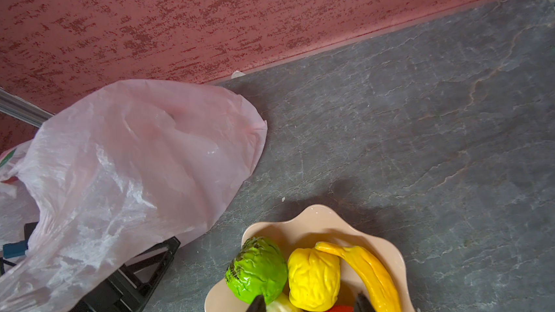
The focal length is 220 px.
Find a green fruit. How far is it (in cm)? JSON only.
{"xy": [256, 275], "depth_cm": 22.9}
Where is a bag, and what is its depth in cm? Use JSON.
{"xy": [106, 191], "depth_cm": 18.4}
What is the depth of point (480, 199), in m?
0.287
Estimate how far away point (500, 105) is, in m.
0.317
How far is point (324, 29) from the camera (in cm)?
43.7
